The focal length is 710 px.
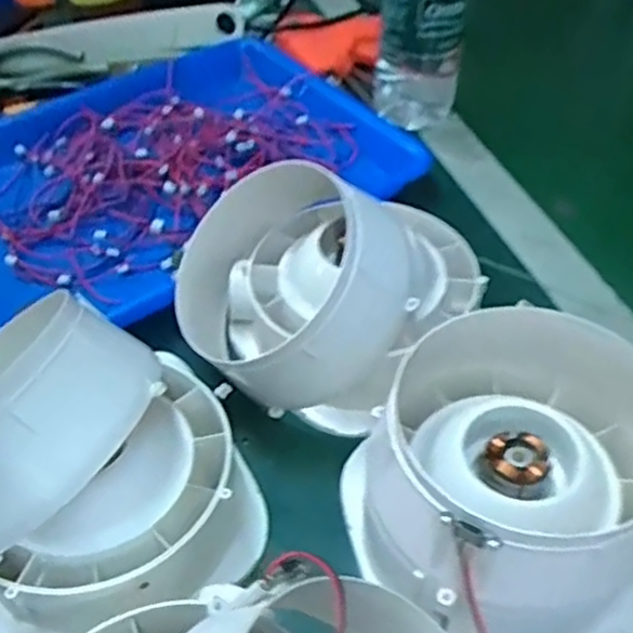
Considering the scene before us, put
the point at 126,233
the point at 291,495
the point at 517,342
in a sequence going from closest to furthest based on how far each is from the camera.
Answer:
1. the point at 517,342
2. the point at 291,495
3. the point at 126,233

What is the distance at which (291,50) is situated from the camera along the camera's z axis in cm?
63.0

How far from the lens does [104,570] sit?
0.947 feet

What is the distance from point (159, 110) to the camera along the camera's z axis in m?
0.603

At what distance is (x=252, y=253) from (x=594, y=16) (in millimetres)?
787

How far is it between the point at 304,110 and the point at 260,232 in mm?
198

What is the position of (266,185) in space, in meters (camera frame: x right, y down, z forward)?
(-0.028, -0.072, 0.410)

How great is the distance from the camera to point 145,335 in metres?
0.446

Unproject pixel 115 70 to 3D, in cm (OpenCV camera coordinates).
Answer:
(-16.5, -19.8, 61.4)

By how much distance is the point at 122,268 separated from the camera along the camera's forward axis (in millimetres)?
473

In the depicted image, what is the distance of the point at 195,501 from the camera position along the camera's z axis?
30.8 centimetres

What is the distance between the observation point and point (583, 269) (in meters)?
0.472

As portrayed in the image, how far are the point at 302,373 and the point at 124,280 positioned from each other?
7.28 inches

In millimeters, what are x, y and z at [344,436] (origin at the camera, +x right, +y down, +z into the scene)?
(15, 66, 380)

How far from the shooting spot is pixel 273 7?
671 millimetres

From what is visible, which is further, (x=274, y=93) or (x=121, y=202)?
(x=274, y=93)

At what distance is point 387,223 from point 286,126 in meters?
0.248

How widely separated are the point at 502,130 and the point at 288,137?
626 mm

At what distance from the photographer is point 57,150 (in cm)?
56.6

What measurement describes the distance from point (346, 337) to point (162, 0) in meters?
0.503

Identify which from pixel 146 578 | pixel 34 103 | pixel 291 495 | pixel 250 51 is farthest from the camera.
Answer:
pixel 250 51

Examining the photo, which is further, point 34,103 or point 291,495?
point 34,103
